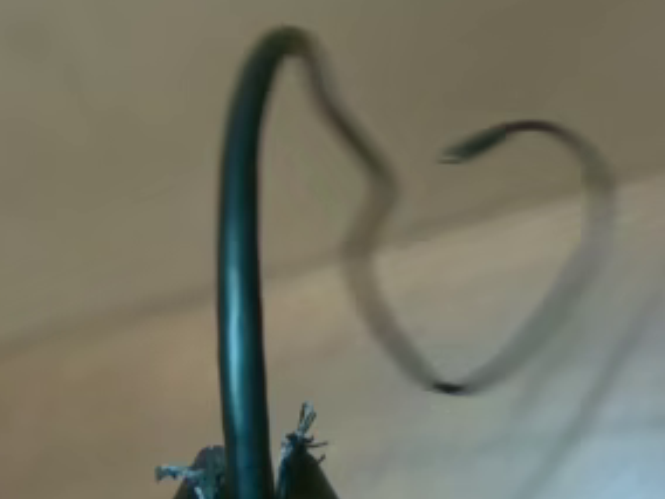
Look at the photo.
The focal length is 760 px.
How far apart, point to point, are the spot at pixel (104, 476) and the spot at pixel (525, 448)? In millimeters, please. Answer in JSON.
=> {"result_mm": 323}
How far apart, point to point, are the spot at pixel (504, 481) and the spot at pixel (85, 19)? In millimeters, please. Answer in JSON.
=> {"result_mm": 376}
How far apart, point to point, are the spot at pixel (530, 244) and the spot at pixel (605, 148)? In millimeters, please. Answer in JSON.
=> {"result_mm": 88}
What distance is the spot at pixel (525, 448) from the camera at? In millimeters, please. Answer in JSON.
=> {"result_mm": 506}
